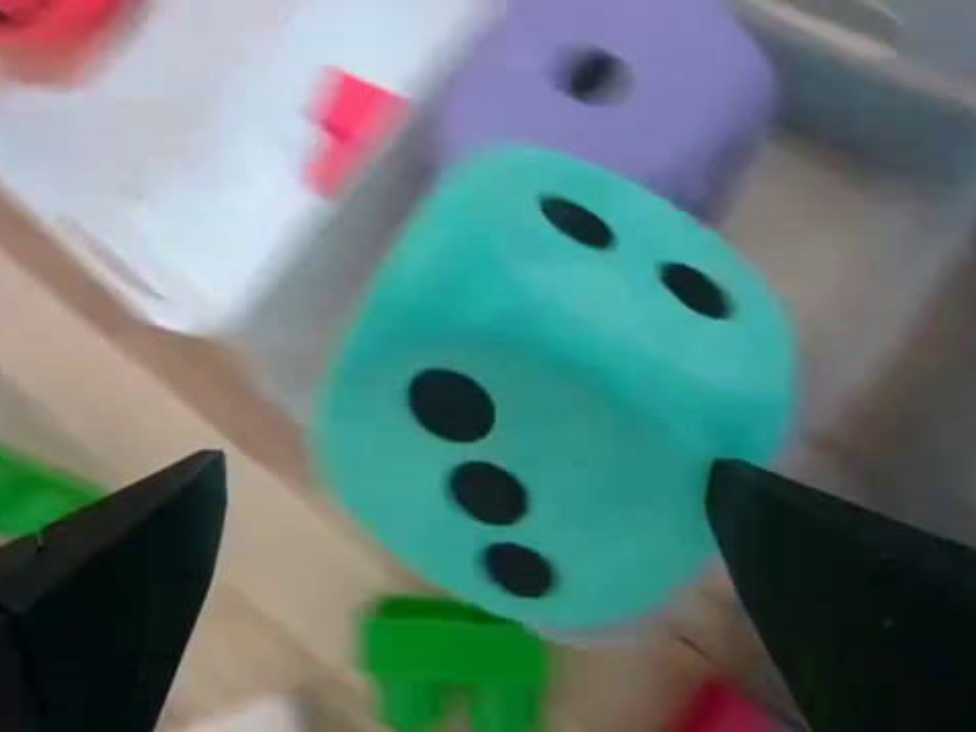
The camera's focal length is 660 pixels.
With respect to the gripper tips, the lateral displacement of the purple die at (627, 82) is 4.8 centimetres to the right.
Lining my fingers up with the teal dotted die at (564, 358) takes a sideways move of 1.4 centimetres to the right.
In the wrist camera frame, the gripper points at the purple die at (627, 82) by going up.
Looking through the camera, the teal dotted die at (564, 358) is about 10.5 centimetres away.
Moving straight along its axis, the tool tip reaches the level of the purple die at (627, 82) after 10.0 centimetres.
